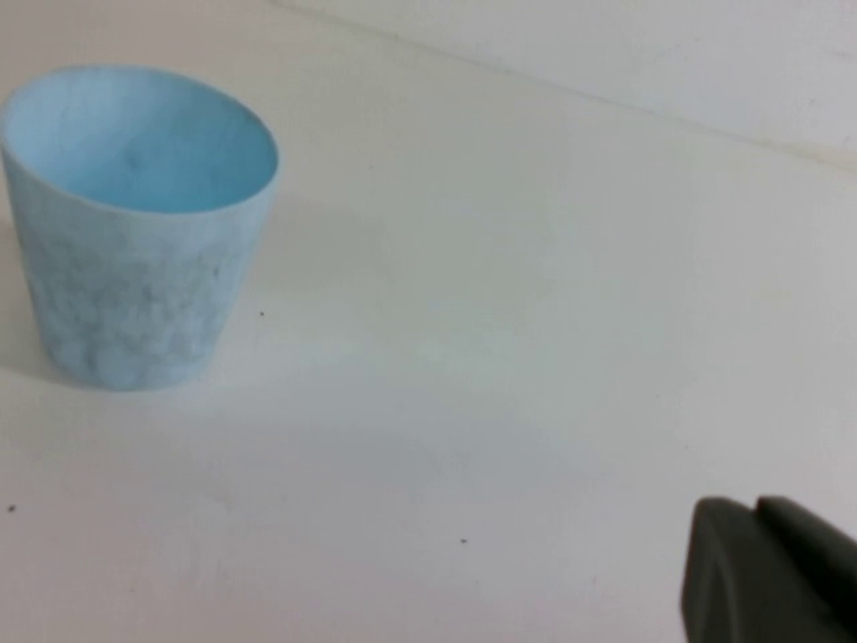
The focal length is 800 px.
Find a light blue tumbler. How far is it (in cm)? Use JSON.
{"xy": [134, 228], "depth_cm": 21.0}
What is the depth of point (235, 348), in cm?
30.1
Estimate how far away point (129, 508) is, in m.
0.24
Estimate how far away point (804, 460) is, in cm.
35.4
